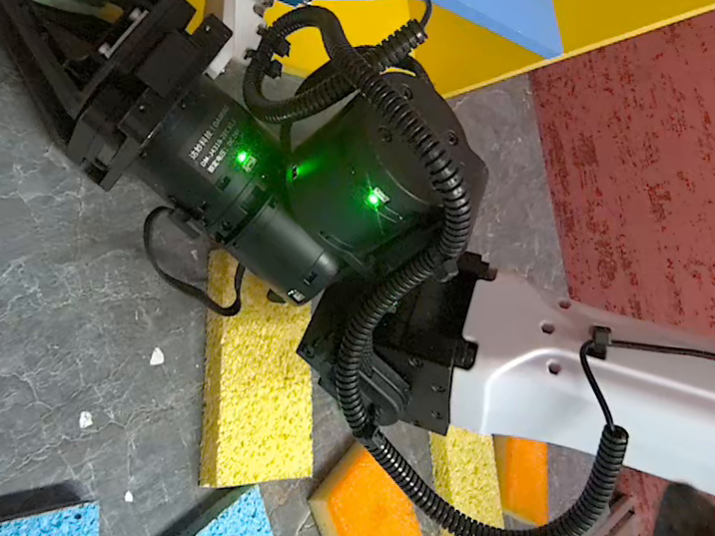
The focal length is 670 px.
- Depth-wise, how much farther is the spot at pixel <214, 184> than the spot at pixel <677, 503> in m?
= 0.197
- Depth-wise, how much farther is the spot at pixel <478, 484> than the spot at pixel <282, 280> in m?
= 0.263
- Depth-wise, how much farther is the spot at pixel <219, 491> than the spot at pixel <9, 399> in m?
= 0.091
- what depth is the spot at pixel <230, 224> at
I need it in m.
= 0.307
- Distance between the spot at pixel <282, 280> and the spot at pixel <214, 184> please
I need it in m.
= 0.055
